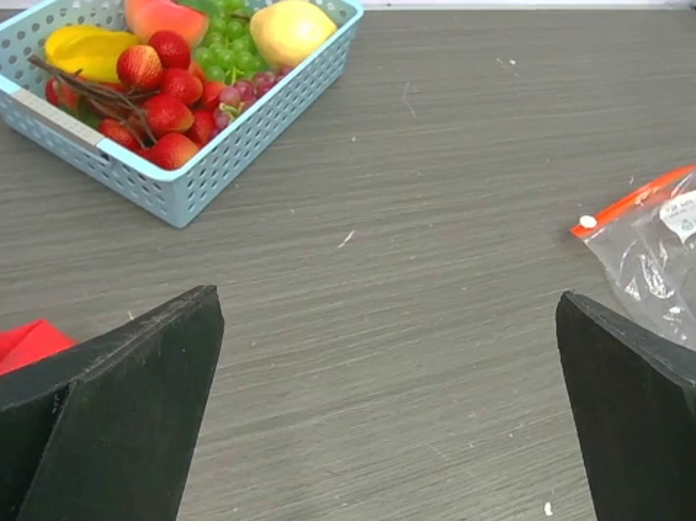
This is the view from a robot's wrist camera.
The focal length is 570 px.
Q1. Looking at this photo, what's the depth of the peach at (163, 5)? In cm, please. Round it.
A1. In camera coordinates, the peach at (163, 5) has a depth of 52 centimetres.

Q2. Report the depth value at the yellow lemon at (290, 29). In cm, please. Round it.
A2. The yellow lemon at (290, 29) lies at roughly 54 centimetres from the camera.

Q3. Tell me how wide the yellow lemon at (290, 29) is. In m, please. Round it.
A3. The yellow lemon at (290, 29) is approximately 0.07 metres in width.

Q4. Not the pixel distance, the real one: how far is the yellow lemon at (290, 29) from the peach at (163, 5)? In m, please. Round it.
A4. The distance separating the yellow lemon at (290, 29) and the peach at (163, 5) is roughly 0.12 metres.

